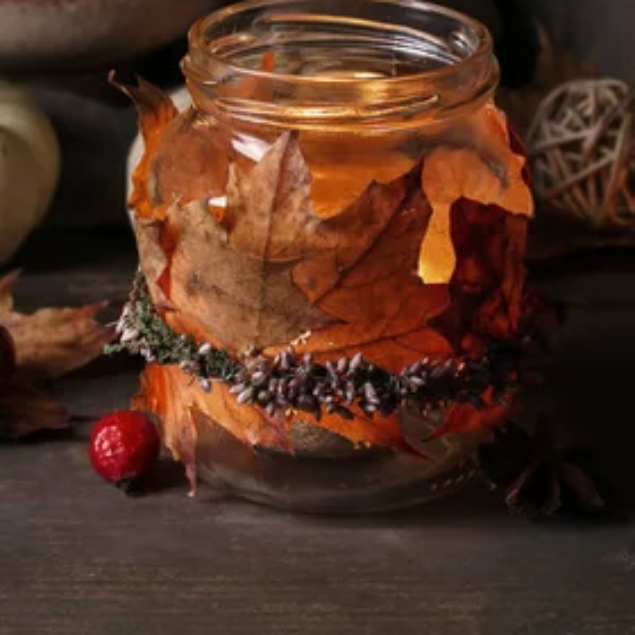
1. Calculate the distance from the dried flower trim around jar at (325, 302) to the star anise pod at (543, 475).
69 mm
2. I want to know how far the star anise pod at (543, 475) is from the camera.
713 mm
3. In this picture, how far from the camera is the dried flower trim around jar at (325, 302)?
687 mm
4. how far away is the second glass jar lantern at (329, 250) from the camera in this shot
682 mm
